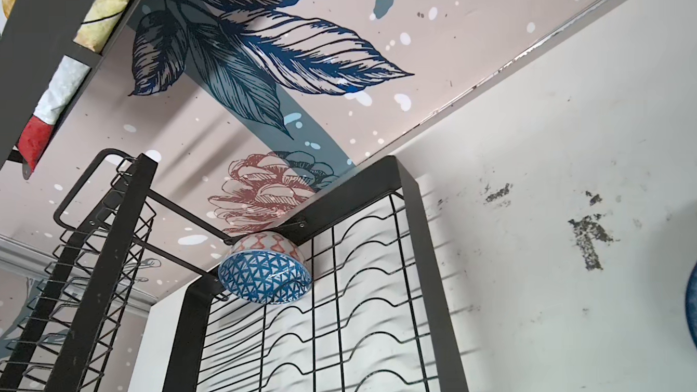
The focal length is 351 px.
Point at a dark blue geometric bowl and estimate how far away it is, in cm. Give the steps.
Position in the image: (265, 274)
Edges: (218, 267), (306, 267)
Size in the image = 306 - 218 = 88 px
True size ≈ 10.9 cm
Distance = focal length × true size / size in the image = 351 × 10.9 / 88 = 43.5 cm
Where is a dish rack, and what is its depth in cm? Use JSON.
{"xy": [454, 365], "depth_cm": 27.0}
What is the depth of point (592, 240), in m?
0.282
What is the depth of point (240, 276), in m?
0.449
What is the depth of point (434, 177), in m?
0.419
